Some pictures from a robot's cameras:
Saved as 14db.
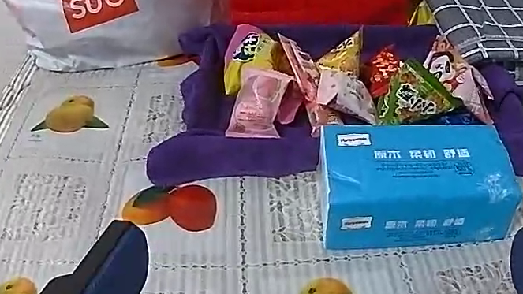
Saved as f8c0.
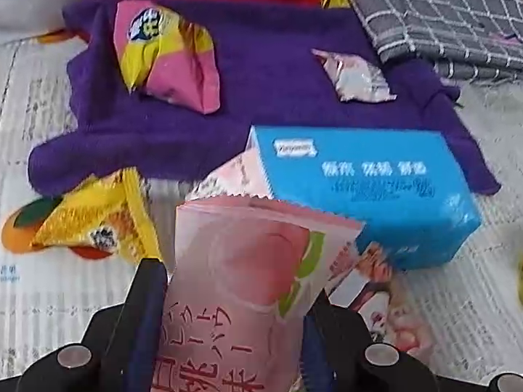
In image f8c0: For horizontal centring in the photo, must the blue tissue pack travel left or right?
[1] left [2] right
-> [1] left
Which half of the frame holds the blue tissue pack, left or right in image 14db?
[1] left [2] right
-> [2] right
